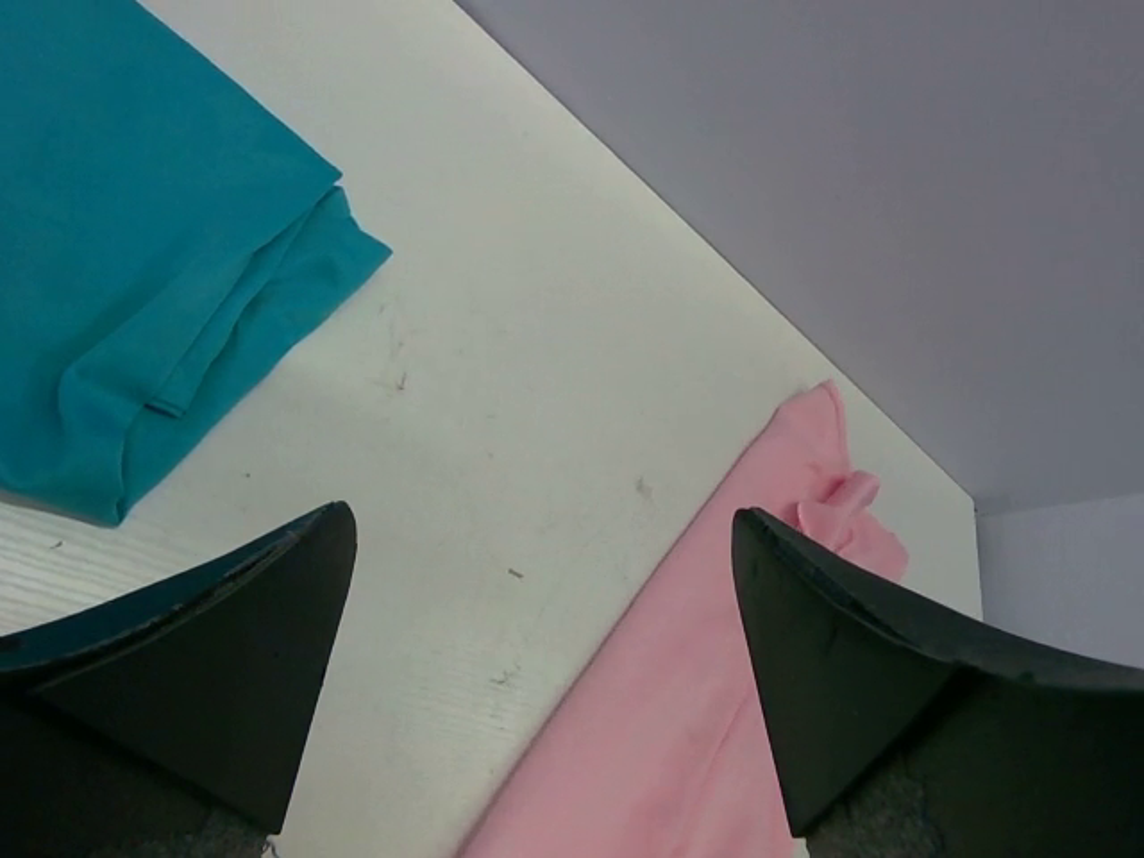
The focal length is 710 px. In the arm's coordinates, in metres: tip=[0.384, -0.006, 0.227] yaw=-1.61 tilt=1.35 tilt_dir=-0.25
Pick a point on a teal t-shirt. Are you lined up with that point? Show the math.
Teal t-shirt: pixel (143, 269)
Spot straight below the gripper: (225, 610)
Error right in the image ≈ -0.063 m
Error up in the image ≈ 0.132 m
Image right, in the arm's axes = (cos(yaw), sin(yaw)) = (cos(-1.61), sin(-1.61)) = (-0.039, -0.999)
Image up, in the arm's axes = (-sin(yaw), cos(yaw)) = (0.999, -0.039)
Move = error right · image right + error up · image up = -0.063 · (-0.039, -0.999) + 0.132 · (0.999, -0.039) = (0.134, 0.058) m
Target = tip + move = (0.384, -0.006) + (0.134, 0.058) = (0.518, 0.052) m
Distance to move = √(0.134² + 0.058²) = 0.146 m
Lined up (within 0.02 m)? 0.146 ≥ 0.02, so no
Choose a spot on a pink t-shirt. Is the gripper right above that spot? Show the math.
Pink t-shirt: pixel (715, 715)
Spot straight below the gripper: (225, 610)
Error right in the image ≈ 0.333 m
Error up in the image ≈ -0.037 m
Image right, in the arm's axes = (cos(yaw), sin(yaw)) = (cos(-1.61), sin(-1.61)) = (-0.039, -0.999)
Image up, in the arm's axes = (-sin(yaw), cos(yaw)) = (0.999, -0.039)
Move = error right · image right + error up · image up = 0.333 · (-0.039, -0.999) + (-0.037) · (0.999, -0.039) = (-0.050, -0.331) m
Target = tip + move = (0.384, -0.006) + (-0.050, -0.331) = (0.334, -0.337) m
Distance to move = √((-0.050)² + (-0.331)²) = 0.335 m
Lined up (within 0.02 m)? 0.335 ≥ 0.02, so no
